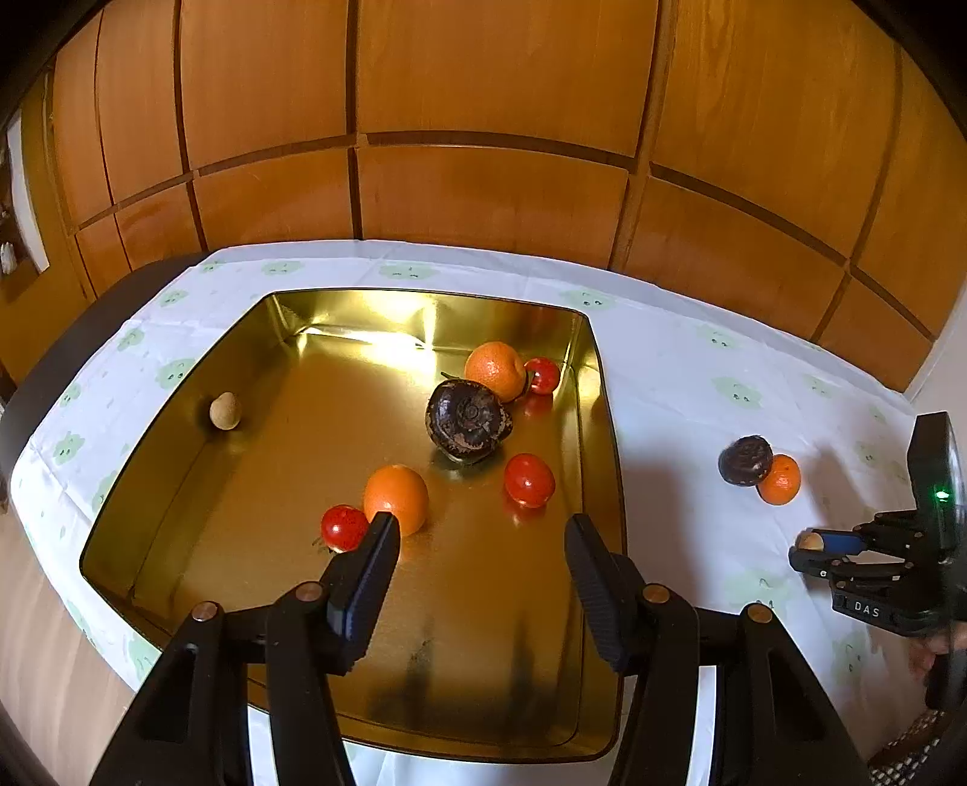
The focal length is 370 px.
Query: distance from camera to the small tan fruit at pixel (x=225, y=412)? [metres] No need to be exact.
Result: 0.22 m.
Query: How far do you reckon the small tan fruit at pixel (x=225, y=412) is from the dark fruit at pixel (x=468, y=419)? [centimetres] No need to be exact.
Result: 18 cm.
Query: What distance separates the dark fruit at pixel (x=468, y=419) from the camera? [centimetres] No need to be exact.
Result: 22 cm.
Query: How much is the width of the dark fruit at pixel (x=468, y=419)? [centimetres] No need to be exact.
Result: 5 cm.
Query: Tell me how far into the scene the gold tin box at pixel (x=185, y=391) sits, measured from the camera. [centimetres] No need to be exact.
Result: 20 cm.
